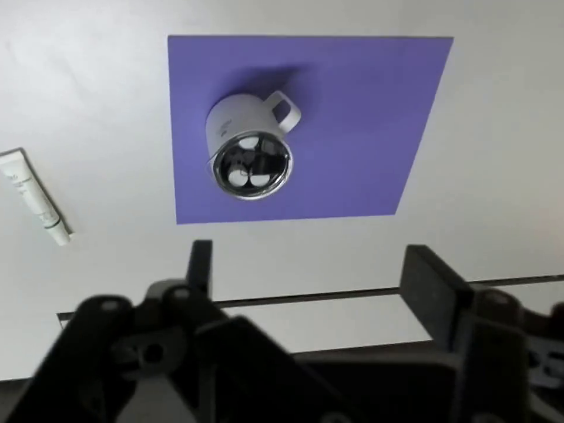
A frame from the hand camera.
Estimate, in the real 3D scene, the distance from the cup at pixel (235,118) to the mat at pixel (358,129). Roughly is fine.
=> ~19 centimetres
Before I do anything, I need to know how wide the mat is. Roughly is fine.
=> ~33 centimetres
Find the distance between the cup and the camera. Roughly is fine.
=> ~45 centimetres
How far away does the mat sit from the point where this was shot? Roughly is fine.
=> ~55 centimetres
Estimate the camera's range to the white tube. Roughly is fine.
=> ~53 centimetres
